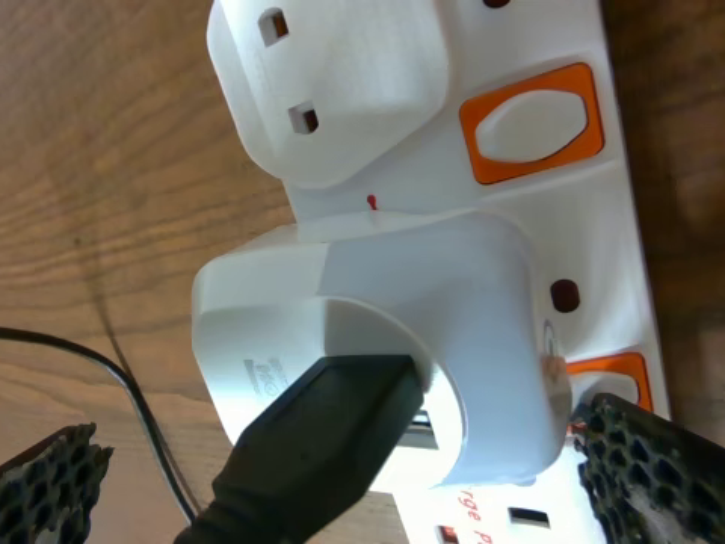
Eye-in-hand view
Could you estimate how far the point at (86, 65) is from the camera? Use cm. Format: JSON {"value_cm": 15.5}
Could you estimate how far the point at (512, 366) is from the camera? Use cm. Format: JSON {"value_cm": 6.8}
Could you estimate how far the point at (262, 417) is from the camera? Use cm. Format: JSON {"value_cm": 6.2}
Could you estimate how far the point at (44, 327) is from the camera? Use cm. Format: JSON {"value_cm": 23.7}
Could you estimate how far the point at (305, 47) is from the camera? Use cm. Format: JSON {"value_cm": 9.1}
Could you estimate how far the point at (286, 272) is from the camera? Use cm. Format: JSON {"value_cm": 8.1}
